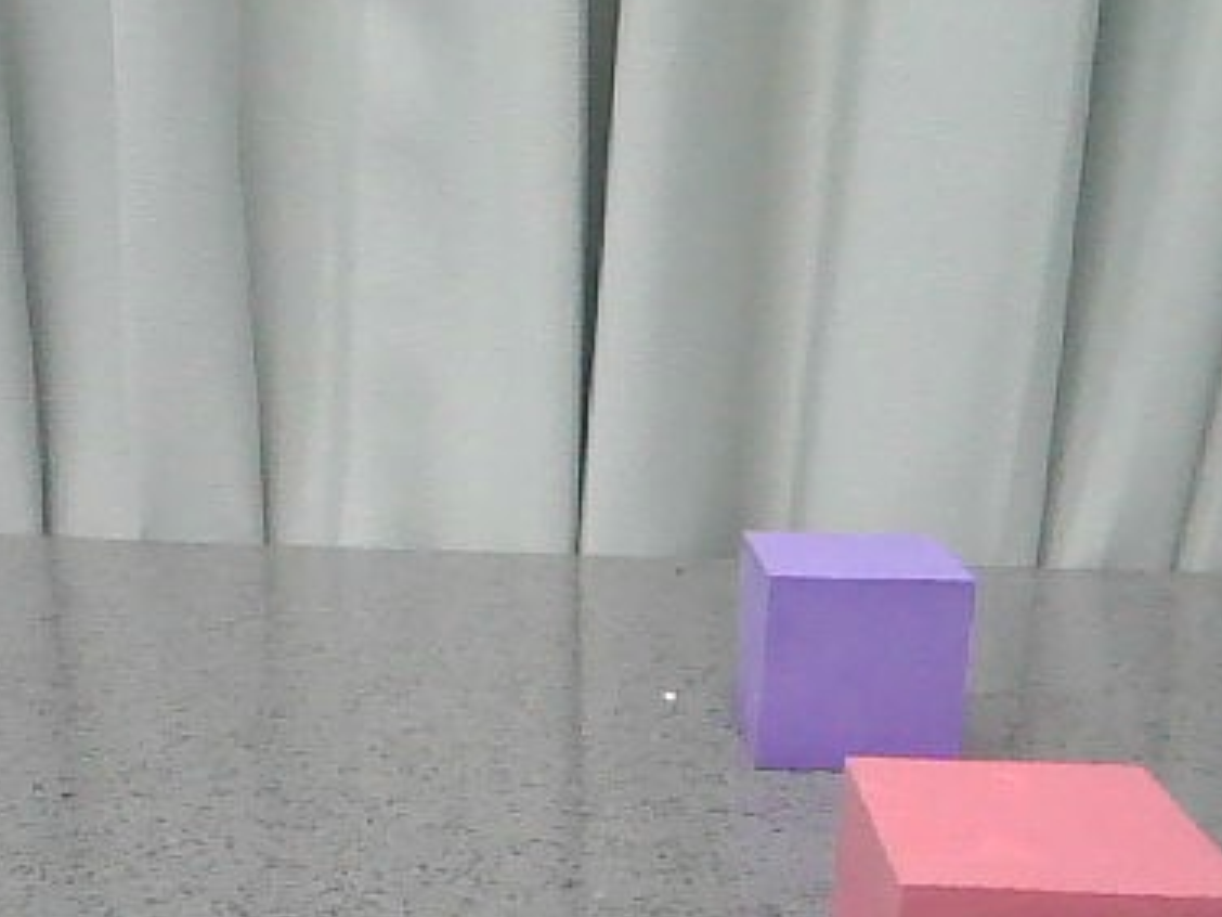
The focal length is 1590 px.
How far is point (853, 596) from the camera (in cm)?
45.7
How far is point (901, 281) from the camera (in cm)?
69.3
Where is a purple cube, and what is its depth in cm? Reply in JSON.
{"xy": [853, 622], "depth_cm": 46.0}
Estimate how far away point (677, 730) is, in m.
0.504
